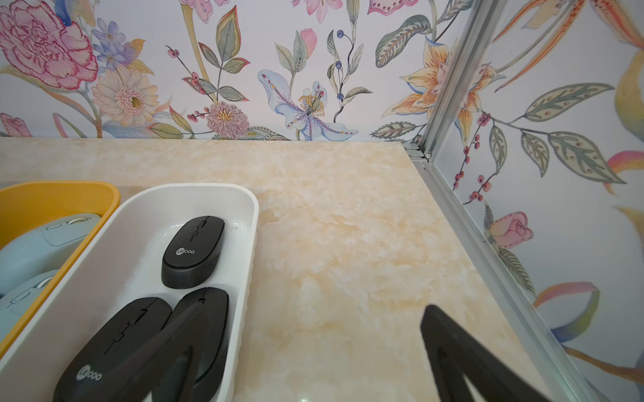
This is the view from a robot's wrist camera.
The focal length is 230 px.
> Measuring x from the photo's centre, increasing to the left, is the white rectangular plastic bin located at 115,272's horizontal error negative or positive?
positive
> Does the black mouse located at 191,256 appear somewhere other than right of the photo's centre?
yes
